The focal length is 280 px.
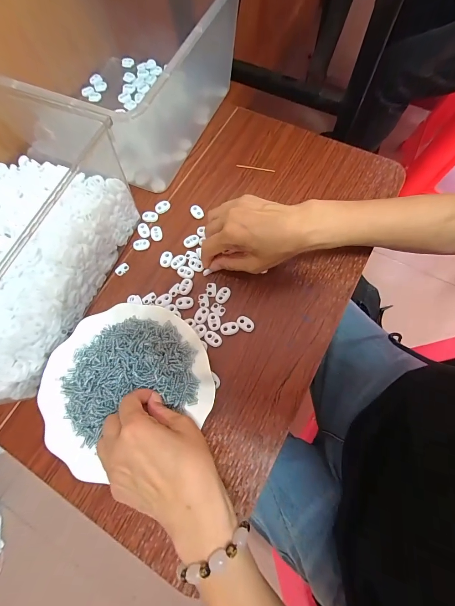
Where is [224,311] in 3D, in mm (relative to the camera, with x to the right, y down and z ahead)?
(-3, 11, 348)

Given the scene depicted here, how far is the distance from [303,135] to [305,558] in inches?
22.22

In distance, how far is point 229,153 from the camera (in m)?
0.430

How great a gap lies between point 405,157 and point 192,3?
40.25 inches

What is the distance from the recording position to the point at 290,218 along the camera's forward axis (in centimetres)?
29.1

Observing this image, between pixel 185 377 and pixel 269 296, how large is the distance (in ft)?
0.465

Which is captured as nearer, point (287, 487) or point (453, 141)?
point (287, 487)

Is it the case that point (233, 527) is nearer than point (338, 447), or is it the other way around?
point (233, 527)

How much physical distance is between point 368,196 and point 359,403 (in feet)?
0.997

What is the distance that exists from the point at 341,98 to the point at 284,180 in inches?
9.05

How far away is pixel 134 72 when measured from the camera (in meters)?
0.487

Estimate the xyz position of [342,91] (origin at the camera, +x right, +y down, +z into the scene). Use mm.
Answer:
(199, -368, 480)

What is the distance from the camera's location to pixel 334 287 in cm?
35.1

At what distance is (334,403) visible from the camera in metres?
0.439

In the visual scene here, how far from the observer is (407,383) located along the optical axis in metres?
0.370

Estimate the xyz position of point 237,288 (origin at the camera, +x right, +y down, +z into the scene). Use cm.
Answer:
(1.3, -1.9, 35.8)

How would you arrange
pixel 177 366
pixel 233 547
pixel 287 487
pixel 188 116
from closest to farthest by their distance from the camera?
1. pixel 233 547
2. pixel 177 366
3. pixel 287 487
4. pixel 188 116

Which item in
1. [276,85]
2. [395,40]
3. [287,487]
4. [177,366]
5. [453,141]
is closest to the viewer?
[177,366]

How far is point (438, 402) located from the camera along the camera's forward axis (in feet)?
1.136

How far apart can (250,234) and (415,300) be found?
746mm

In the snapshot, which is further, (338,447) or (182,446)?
(338,447)

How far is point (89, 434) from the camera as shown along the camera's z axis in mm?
295

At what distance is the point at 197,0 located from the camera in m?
0.412
